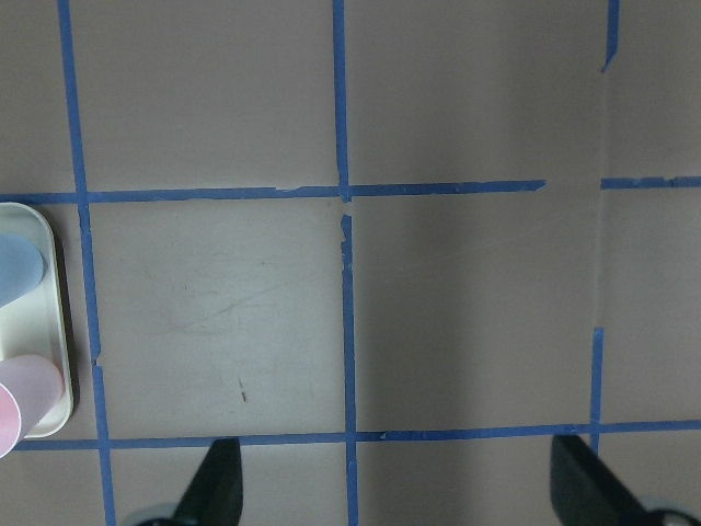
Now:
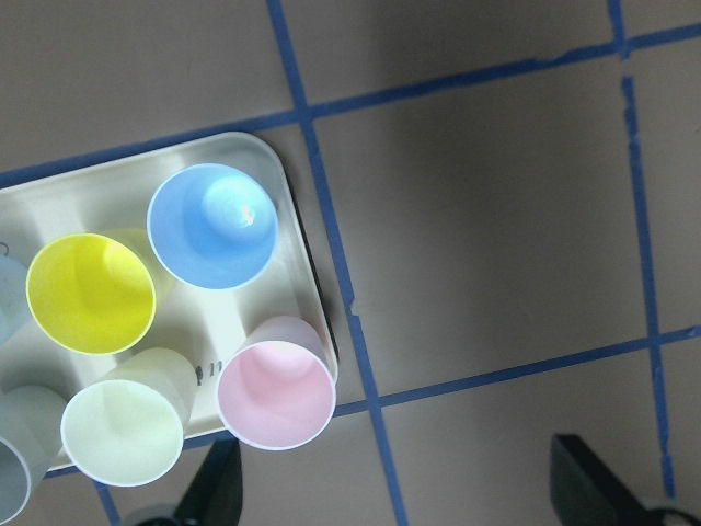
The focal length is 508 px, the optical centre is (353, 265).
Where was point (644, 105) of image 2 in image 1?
[357, 243]
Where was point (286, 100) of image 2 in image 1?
[70, 184]
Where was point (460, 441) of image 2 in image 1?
[175, 493]
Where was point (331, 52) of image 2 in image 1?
[111, 154]
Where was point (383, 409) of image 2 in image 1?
[112, 450]
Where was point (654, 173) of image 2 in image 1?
[362, 298]
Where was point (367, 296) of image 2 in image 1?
[112, 351]
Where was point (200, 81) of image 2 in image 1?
[5, 157]
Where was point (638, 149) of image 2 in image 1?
[349, 276]
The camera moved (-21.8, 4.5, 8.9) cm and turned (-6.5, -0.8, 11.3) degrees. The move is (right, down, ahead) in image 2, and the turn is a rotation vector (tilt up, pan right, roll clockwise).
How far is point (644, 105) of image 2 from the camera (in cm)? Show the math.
In image 1: (357, 243)
Lens distortion: small
Without the rotation = (357, 243) rotated by (6.5, 0.8, -11.3) degrees = (354, 184)
Disparity in x = 354 - 644 = -290 px
Pixels from centre = 354 - 353 = 1 px
Depth = (focal length * move right - pixels from centre * move ahead) / disparity = (508 * (-21.8) - 1 * 8.9) / (-290) = (-11074.4 - 8.9) / (-290) = -11083.3 / (-290) = 38.2 cm
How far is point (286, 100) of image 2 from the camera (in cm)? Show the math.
In image 1: (70, 184)
Lens distortion: small
Without the rotation = (70, 184) rotated by (6.5, 0.8, -11.3) degrees = (58, 183)
Disparity in x = 58 - 286 = -228 px
Pixels from centre = 58 - 353 = -295 px
Depth = (focal length * move right - pixels from centre * move ahead) / disparity = (508 * (-21.8) - (-295) * 8.9) / (-228) = (-11074.4 - (-2625.5)) / (-228) = -8448.9 / (-228) = 37.1 cm
